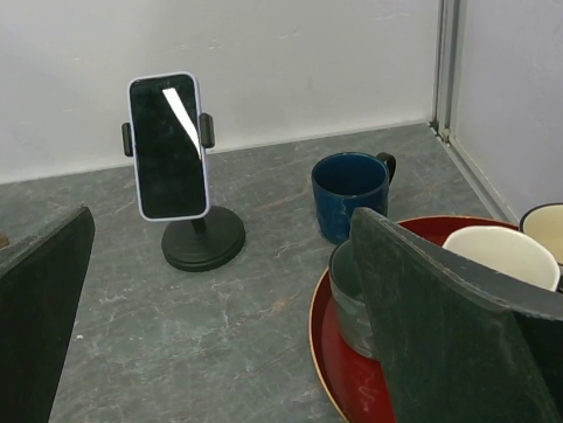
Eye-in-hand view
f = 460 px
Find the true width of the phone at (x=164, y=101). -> 7.2 cm
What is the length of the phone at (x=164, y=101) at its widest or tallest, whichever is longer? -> 14.9 cm
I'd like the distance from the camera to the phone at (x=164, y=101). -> 46.3 cm
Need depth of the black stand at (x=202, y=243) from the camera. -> 58.5 cm
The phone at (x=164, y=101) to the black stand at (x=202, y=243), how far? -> 21.0 cm
